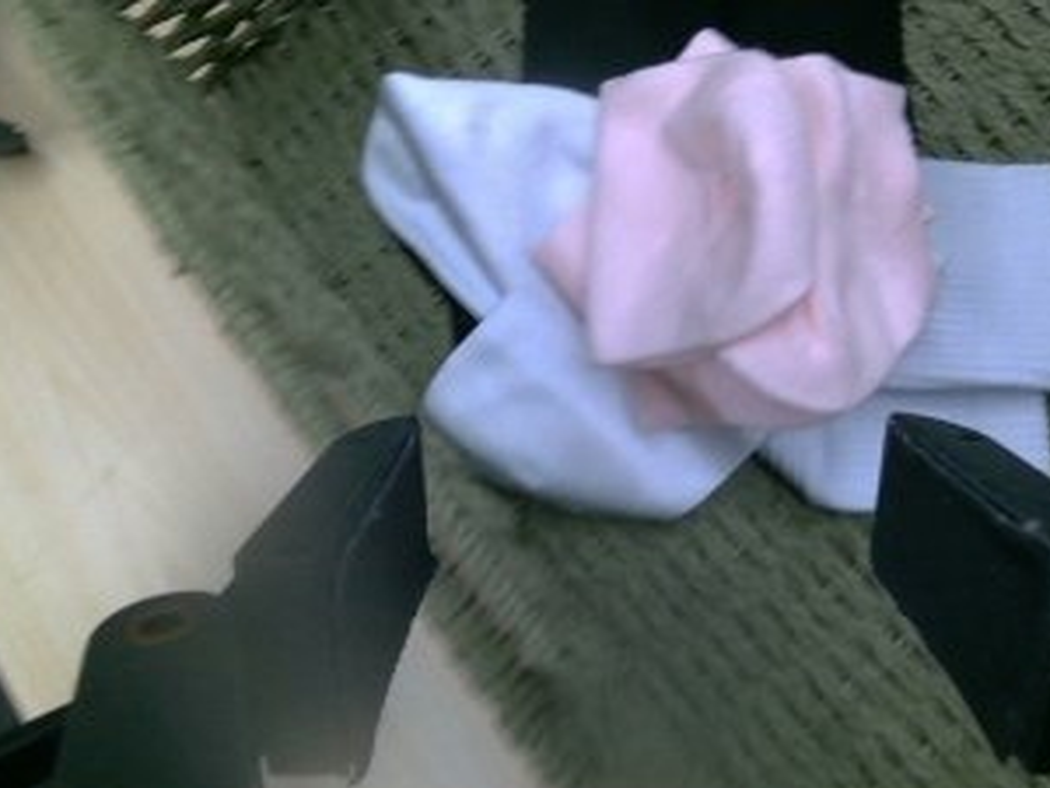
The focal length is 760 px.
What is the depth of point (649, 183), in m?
0.205
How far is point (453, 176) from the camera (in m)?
0.219
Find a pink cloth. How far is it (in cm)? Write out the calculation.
Pixel: (736, 260)
Endpoints: (735, 47), (735, 422)
Span in pixels = 422 - 47 = 375 px
Physical span ~ 9.4 cm
Depth = focal length * physical span / span in pixels = 760 * 9.4 / 375 = 19.1 cm
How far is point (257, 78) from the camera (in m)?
0.265
